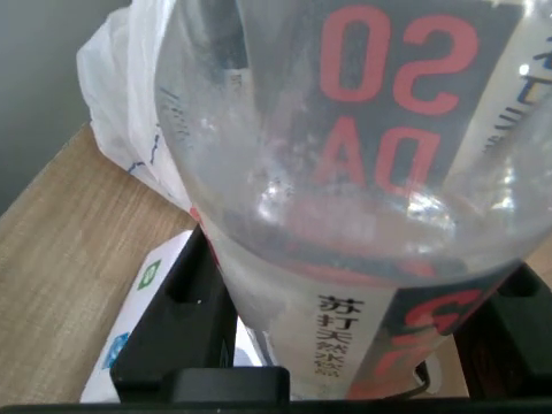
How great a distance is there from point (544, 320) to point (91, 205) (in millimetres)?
255

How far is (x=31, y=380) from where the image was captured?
0.647ft

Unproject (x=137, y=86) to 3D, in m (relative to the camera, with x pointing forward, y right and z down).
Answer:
(0.259, -0.092, -0.081)

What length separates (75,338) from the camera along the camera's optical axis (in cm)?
21.6

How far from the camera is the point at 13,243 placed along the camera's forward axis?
22.0cm

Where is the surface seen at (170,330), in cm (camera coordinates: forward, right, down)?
(7.6, -2.1, 2.4)

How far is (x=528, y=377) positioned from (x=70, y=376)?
0.715 ft

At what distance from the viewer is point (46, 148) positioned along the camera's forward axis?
1.01 metres

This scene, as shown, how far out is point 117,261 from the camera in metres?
0.25

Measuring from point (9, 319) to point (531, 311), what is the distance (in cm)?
23.2

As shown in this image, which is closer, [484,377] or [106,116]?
[484,377]

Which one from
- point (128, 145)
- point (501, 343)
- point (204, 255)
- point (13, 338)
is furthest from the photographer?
point (128, 145)

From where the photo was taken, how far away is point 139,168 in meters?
0.27

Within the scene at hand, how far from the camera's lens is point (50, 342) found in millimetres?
209

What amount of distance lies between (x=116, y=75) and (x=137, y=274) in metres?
0.14

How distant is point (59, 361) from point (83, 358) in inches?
0.45

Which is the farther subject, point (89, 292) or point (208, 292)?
point (89, 292)

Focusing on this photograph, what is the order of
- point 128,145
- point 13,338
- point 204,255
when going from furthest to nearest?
point 128,145 → point 13,338 → point 204,255

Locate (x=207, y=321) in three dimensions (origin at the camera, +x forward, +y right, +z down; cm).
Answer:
(7.8, -1.4, 2.3)

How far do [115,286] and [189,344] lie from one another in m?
0.19

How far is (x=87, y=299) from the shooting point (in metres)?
0.23

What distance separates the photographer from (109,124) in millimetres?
271

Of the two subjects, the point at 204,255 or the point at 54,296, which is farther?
the point at 54,296
